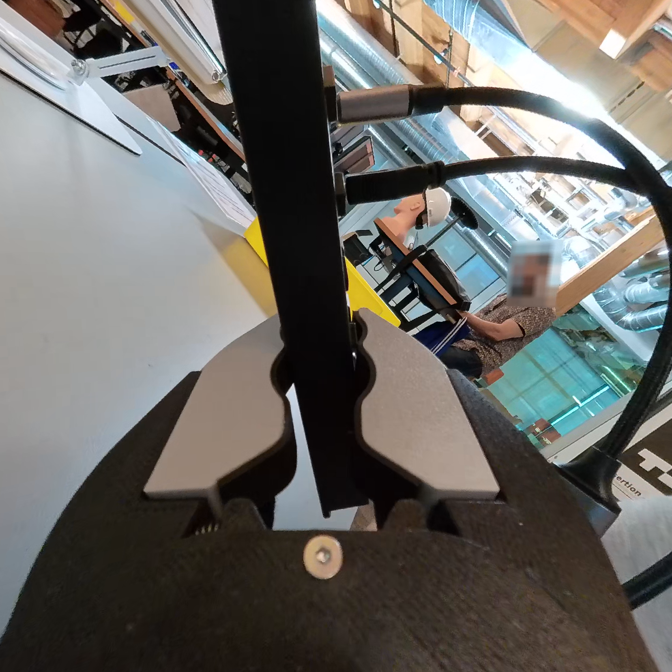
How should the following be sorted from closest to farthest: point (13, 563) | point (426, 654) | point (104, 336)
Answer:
1. point (426, 654)
2. point (13, 563)
3. point (104, 336)

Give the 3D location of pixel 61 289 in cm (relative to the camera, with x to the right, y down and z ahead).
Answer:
(-14.5, -2.4, 16.9)

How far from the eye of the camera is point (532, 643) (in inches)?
1.68

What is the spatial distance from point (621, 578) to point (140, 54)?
0.67 metres

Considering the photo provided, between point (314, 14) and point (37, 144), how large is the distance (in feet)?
0.99

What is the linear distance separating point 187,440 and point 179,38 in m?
0.44

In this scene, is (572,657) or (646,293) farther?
(646,293)

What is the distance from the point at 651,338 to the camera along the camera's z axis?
3709 millimetres

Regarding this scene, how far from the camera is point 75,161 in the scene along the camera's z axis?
277 millimetres

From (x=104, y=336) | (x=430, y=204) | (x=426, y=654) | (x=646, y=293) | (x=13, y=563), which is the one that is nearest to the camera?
(x=426, y=654)

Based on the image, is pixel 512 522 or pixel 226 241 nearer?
pixel 512 522

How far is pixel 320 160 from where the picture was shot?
77 millimetres

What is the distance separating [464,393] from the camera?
87mm

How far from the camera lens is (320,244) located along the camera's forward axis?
0.09m

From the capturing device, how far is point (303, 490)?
8.38 inches

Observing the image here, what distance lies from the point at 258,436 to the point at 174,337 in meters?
0.17

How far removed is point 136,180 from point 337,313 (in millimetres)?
382

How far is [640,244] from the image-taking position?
2.56 m

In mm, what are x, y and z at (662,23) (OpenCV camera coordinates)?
(2262, -2169, 2314)

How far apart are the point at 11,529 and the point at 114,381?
0.240ft

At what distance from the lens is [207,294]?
303mm

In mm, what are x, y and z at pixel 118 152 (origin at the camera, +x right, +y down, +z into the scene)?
(-257, -216, 379)
